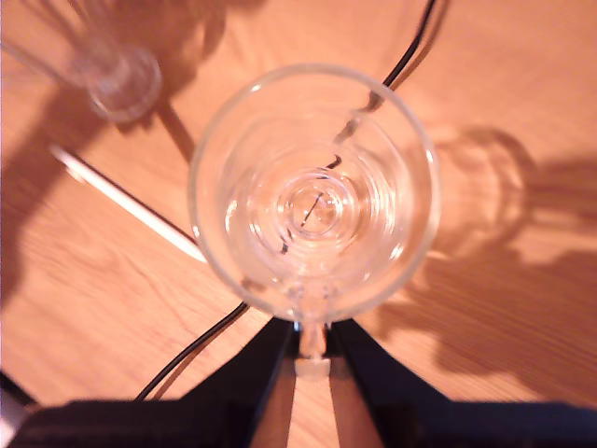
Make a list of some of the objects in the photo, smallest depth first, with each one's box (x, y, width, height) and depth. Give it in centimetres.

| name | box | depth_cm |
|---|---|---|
| black cable | [383, 0, 53, 87] | 24.5 |
| black cable | [135, 302, 114, 99] | 25.8 |
| white pen | [49, 145, 157, 118] | 29.5 |
| clear drinking glass | [1, 0, 160, 121] | 31.2 |

